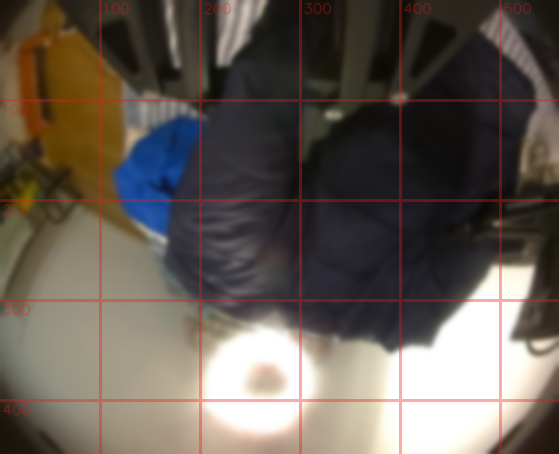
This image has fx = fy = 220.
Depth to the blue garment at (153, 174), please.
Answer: around 28.4 centimeters
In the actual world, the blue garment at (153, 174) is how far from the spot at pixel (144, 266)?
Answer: around 145.7 centimeters
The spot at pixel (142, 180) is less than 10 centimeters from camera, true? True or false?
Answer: false
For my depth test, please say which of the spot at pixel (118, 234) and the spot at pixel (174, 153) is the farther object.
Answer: the spot at pixel (118, 234)
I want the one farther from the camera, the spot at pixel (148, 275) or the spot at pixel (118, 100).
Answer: the spot at pixel (148, 275)
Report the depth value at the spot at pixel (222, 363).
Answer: around 41.5 centimeters
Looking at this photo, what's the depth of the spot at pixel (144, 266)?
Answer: around 138.5 centimeters
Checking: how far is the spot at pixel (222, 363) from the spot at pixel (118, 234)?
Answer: around 159.9 centimeters
